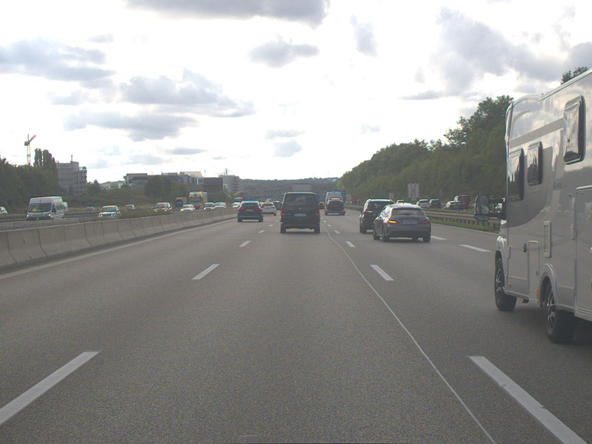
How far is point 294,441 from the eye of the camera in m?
8.09

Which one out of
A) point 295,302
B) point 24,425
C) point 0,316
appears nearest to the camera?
point 24,425

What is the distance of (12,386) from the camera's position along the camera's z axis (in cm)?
1029

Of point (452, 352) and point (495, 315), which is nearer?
point (452, 352)

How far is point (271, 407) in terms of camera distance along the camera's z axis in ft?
30.9

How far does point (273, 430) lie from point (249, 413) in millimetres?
649

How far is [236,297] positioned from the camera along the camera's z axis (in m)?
19.6

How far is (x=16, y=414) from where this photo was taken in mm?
9018

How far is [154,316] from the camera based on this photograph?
54.4ft

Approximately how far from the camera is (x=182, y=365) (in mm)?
11666

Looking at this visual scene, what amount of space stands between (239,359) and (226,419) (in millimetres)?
3537

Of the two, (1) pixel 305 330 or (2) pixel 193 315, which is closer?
(1) pixel 305 330

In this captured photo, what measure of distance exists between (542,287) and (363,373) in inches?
148

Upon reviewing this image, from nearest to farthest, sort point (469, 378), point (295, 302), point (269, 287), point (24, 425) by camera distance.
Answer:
point (24, 425)
point (469, 378)
point (295, 302)
point (269, 287)

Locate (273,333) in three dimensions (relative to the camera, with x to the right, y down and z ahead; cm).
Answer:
(-25, 127, 1449)

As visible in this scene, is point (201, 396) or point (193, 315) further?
point (193, 315)

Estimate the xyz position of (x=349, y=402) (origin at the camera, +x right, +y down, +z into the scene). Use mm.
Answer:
(404, 1346, 9513)

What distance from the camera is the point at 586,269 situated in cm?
1231

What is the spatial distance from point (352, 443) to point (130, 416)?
181 centimetres

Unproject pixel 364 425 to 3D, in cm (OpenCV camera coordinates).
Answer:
(46, 136, 850)

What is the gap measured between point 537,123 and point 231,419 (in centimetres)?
735

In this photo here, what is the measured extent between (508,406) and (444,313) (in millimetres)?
7530

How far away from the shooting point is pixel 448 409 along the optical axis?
30.3 ft
